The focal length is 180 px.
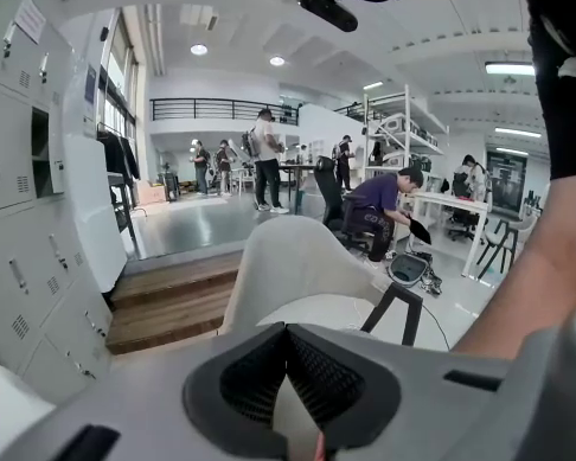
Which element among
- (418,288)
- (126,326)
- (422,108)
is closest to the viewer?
(126,326)

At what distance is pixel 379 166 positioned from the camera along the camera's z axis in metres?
2.139

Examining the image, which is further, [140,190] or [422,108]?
[140,190]

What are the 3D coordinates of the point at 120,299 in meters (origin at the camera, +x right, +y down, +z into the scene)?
(-1.172, 0.472, 0.916)

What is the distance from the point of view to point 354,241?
1990 mm

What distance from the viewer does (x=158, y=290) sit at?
1.063m

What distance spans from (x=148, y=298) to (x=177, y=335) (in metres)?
0.394

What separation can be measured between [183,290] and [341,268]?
117.0 cm

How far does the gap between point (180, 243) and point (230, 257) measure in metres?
0.665

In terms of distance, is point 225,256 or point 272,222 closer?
point 272,222

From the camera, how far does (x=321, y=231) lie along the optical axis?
0.560 m

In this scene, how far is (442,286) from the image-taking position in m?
1.299

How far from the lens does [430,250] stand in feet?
6.582

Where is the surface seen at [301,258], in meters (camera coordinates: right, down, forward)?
(0.043, 0.088, 0.549)

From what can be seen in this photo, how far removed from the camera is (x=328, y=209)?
1853mm

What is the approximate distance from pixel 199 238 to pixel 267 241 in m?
1.643

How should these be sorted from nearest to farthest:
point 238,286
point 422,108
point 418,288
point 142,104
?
point 238,286 < point 418,288 < point 422,108 < point 142,104

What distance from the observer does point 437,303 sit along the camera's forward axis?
109.0 cm

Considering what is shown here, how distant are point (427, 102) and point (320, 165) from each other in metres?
2.996

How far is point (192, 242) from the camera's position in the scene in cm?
176.3

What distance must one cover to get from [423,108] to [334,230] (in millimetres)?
2051

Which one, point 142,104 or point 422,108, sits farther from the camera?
point 142,104

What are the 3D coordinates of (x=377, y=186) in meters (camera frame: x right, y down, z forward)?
(0.851, -0.422, 1.598)
